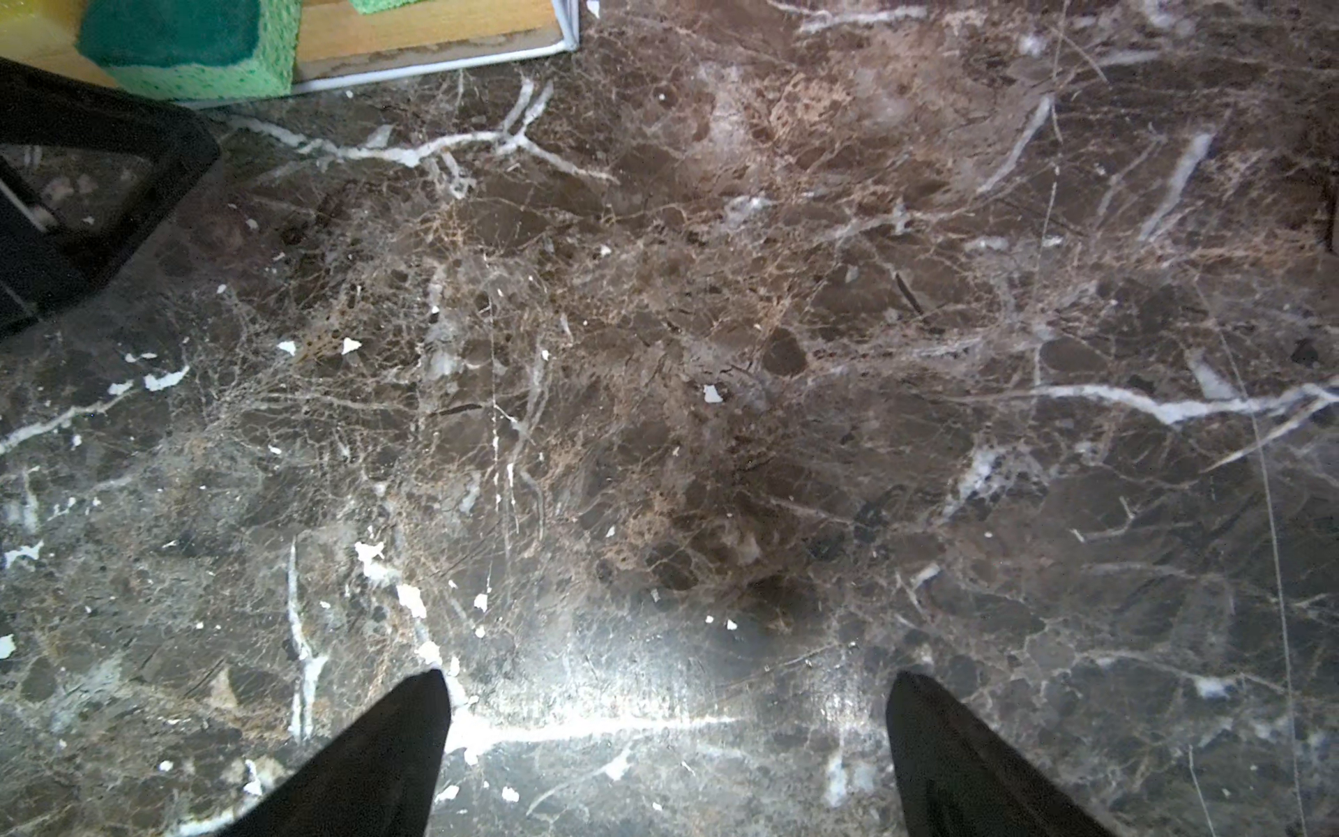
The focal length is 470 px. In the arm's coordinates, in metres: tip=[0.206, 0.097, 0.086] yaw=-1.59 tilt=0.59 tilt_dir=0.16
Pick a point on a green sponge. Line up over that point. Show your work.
Green sponge: pixel (174, 47)
Where the gripper would land: (690, 604)
Error right in the image ≈ -0.190 m
Error up in the image ≈ 0.189 m
Image right, in the arm's axes = (cos(yaw), sin(yaw)) = (cos(-1.59), sin(-1.59)) = (-0.019, -1.000)
Image up, in the arm's axes = (-sin(yaw), cos(yaw)) = (1.000, -0.019)
Move = error right * image right + error up * image up = -0.190 * (-0.019, -1.000) + 0.189 * (1.000, -0.019) = (0.193, 0.186) m
Goal = tip + move = (0.206, 0.097) + (0.193, 0.186) = (0.399, 0.283) m
Length of the move = sqrt(0.193^2 + 0.186^2) = 0.268 m
Lined up already (within 0.02 m)? 0.268 >= 0.02, so no
